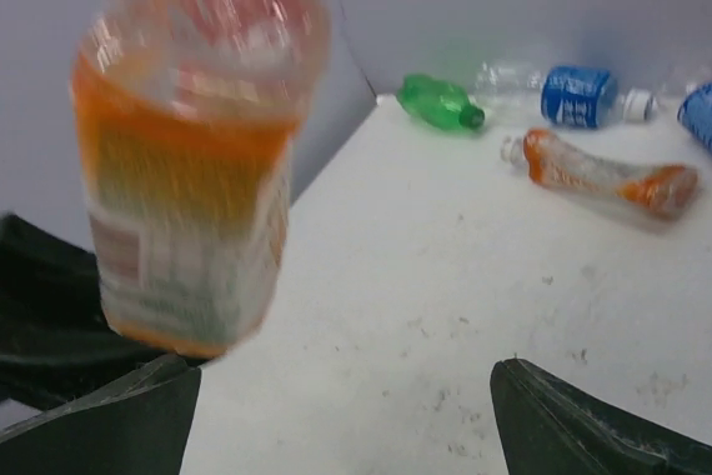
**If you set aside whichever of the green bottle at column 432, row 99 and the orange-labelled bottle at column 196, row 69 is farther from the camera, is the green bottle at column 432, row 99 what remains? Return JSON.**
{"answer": "no"}

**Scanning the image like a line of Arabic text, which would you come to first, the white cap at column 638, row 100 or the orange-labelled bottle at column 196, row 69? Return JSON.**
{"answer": "the white cap"}

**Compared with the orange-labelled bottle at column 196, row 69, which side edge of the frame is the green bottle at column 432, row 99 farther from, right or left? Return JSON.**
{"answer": "left"}

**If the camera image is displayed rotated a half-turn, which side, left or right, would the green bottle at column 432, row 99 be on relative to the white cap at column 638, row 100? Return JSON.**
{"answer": "right"}

